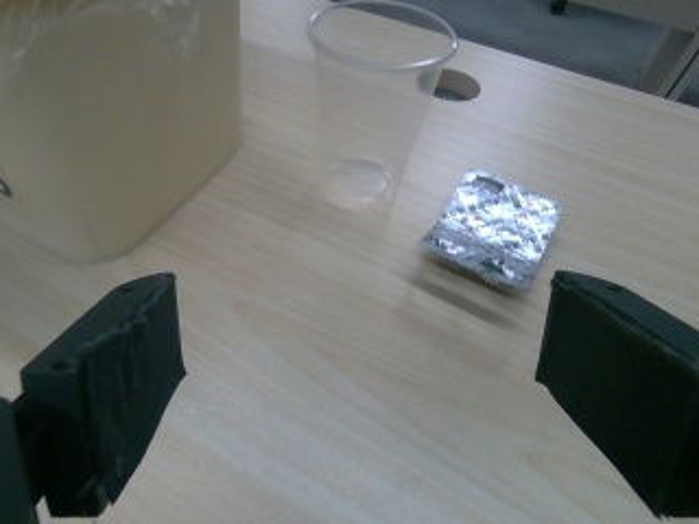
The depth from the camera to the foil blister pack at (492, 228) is 26.8 centimeters.
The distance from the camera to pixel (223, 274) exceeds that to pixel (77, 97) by 7.2 centimeters.
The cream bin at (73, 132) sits 17.8 centimeters from the camera.
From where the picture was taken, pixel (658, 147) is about 35.5 centimeters away.
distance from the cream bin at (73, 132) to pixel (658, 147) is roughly 37.5 centimeters
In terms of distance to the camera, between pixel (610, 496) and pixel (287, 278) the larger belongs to pixel (287, 278).
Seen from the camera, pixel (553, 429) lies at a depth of 21.2 centimeters.
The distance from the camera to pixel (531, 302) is 25.4 centimeters.
